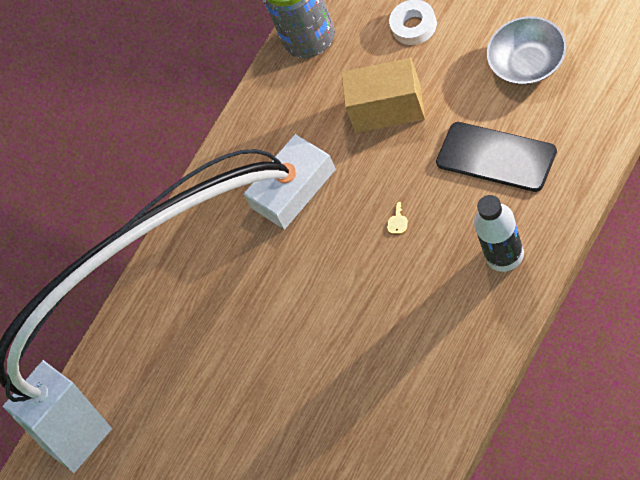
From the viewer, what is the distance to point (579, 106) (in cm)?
256.4

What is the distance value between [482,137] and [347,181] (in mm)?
194

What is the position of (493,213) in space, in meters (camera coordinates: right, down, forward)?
(0.217, -0.033, 2.363)

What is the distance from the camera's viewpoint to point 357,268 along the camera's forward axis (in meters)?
2.526

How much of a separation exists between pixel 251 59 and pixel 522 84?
1.383 metres

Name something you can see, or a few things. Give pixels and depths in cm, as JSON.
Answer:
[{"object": "phone", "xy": [496, 156], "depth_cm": 254.8}, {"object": "bowl", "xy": [526, 50], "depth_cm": 262.1}]

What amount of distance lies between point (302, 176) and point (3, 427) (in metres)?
1.279

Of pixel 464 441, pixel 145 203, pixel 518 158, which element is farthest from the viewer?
pixel 145 203

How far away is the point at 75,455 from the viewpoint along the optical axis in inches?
96.76

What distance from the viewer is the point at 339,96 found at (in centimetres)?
266.2

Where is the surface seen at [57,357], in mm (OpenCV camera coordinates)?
(-509, 228, 3656)

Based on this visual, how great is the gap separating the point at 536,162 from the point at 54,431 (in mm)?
730

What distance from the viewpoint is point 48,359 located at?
365.8 cm

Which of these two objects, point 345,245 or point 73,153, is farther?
point 73,153

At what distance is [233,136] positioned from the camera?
2.672 meters

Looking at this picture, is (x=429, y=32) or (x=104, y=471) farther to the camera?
(x=429, y=32)

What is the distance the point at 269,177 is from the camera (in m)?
2.529

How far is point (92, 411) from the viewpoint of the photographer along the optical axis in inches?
95.89
